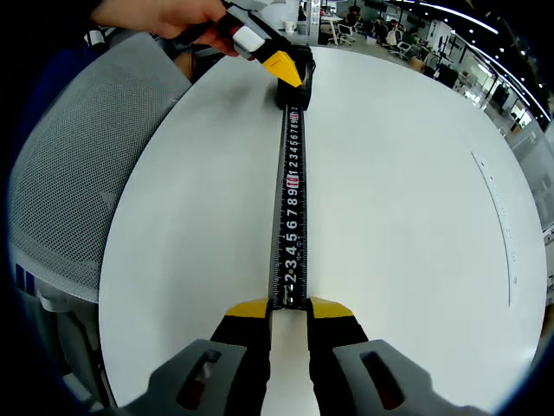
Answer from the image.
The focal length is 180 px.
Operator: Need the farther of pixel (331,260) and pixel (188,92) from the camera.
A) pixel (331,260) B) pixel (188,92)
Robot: B)
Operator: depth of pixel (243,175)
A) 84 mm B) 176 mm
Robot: B)
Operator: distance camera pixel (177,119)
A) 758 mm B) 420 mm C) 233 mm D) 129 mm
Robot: C)
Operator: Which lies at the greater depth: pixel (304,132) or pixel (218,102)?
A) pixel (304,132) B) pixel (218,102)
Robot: B)
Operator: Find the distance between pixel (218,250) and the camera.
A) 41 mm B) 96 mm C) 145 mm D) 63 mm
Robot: C)
